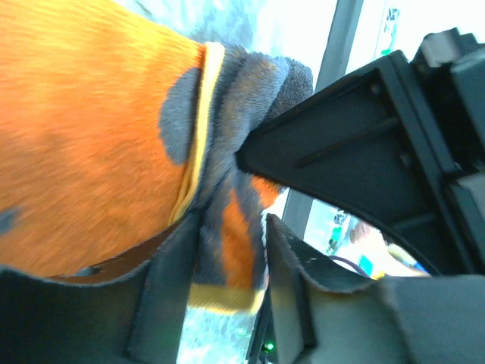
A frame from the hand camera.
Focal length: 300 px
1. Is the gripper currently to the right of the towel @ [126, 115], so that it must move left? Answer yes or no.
Yes.
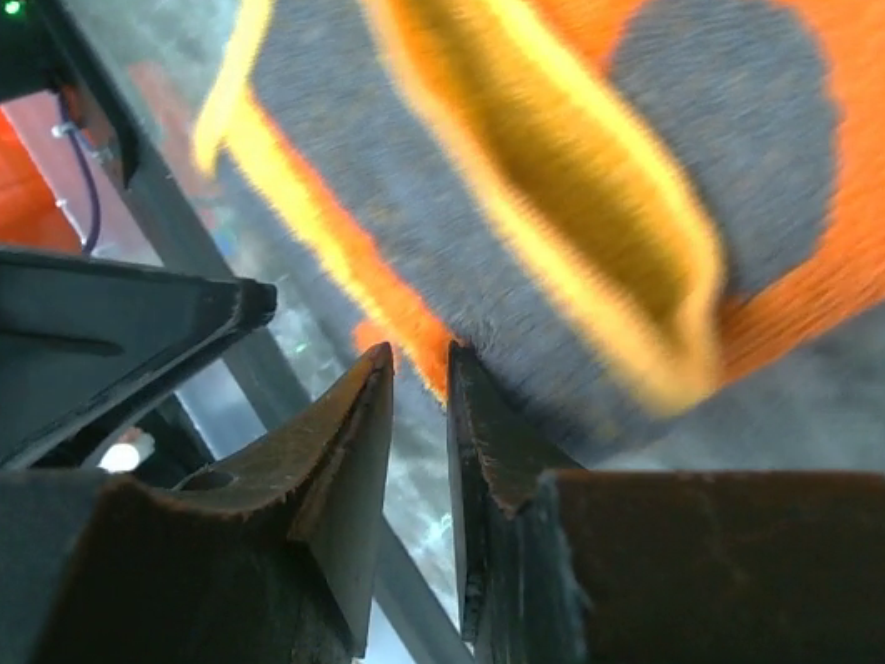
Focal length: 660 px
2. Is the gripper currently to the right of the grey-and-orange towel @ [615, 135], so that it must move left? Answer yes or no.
No.
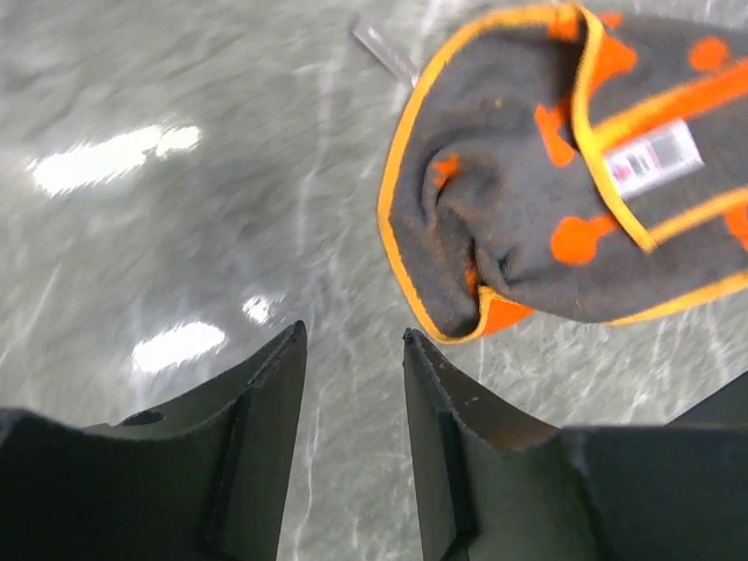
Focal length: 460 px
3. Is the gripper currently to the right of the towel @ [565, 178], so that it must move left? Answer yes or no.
No.
